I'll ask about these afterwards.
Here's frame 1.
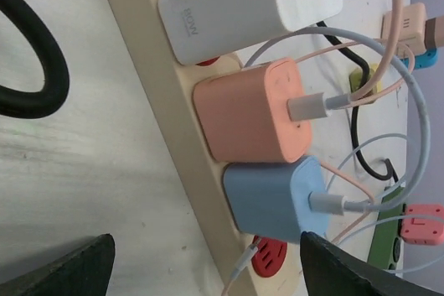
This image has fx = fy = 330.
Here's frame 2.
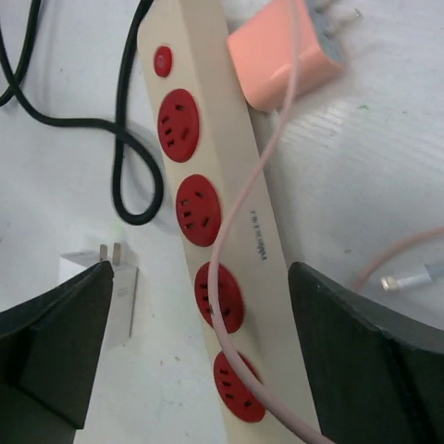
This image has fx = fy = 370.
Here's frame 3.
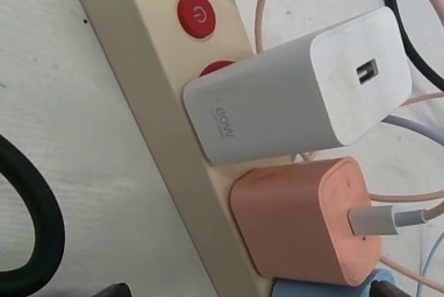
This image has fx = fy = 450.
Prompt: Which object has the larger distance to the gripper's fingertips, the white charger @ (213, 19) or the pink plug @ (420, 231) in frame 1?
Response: the pink plug

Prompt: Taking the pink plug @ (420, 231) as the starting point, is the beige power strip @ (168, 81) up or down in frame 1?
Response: up

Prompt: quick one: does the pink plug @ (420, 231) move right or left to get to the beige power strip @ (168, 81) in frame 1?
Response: left

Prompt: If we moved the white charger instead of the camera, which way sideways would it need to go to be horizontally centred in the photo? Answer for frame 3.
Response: left

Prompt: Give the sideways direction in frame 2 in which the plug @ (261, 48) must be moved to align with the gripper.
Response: left

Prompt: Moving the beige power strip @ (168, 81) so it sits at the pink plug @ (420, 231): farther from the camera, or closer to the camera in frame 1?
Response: farther

